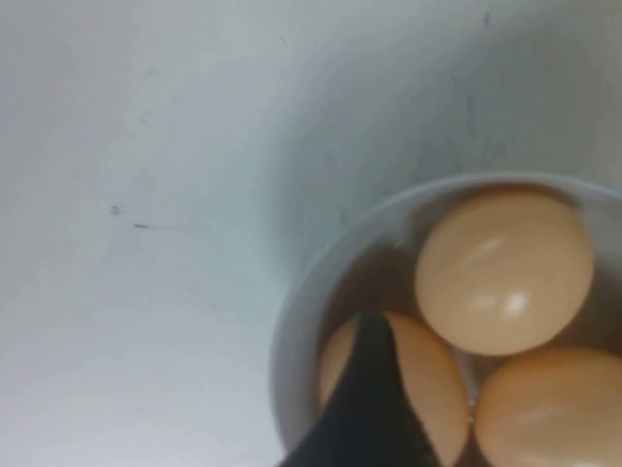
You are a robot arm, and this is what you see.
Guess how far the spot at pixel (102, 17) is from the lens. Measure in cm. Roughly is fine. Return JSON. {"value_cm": 22}
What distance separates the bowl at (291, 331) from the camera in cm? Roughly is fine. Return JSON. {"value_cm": 18}
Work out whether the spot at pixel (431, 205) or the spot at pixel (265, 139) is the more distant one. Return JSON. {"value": "spot at pixel (265, 139)"}
